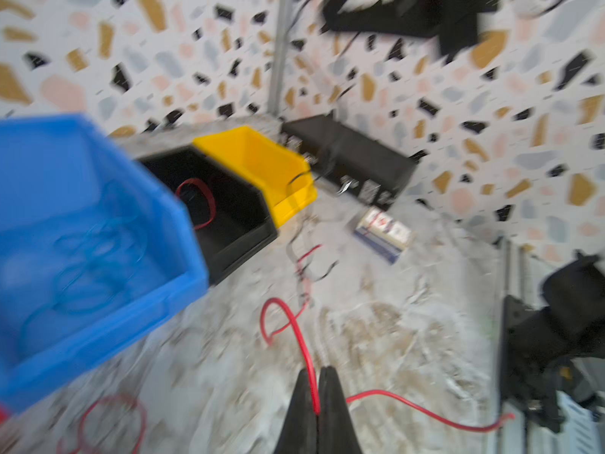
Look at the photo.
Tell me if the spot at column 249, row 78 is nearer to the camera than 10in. no
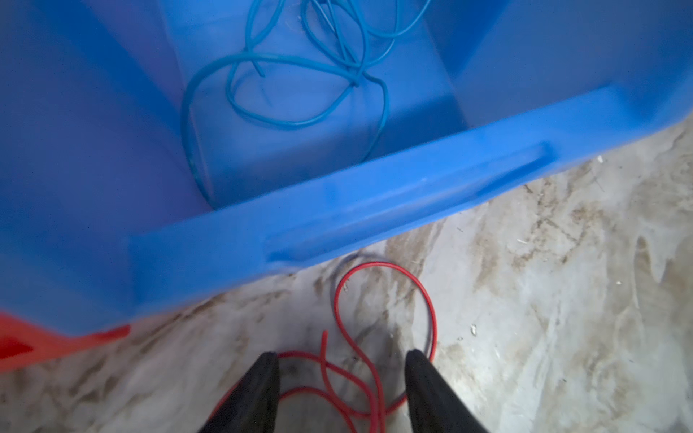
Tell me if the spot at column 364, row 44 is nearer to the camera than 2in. no
